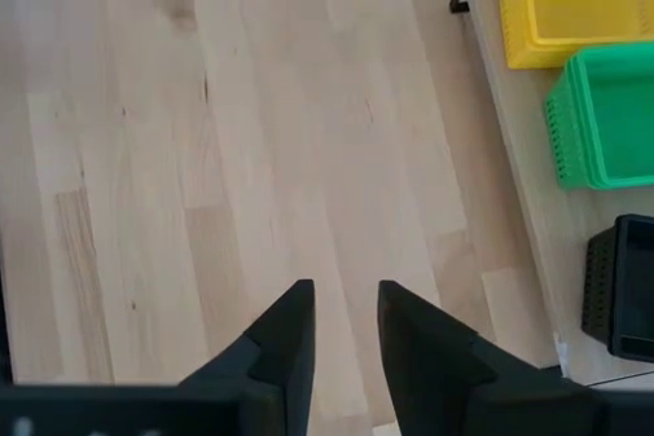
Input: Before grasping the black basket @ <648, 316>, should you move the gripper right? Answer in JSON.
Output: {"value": true}
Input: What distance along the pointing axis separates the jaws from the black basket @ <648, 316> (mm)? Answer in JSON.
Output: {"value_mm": 240}
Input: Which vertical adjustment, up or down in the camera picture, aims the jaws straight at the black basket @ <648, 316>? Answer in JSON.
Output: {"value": "down"}
